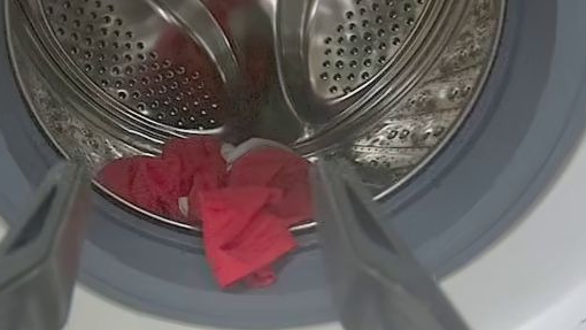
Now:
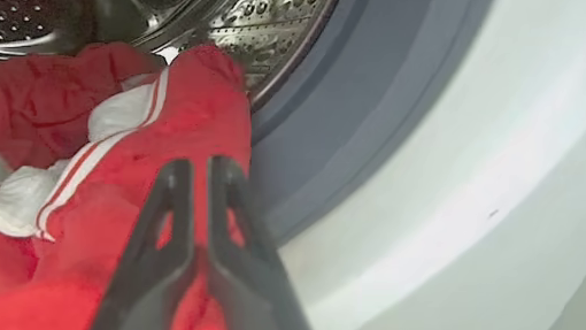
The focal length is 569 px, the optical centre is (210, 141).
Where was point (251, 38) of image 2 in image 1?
[390, 157]
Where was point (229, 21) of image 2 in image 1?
[373, 141]
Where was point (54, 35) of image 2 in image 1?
[223, 128]
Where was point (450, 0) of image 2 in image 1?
[549, 121]
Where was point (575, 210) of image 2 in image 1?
out of view
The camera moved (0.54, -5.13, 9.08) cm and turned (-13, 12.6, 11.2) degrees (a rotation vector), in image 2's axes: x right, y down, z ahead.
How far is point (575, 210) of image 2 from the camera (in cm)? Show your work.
In image 1: out of view, so can't triangulate
Estimated depth ~ 31.1 cm
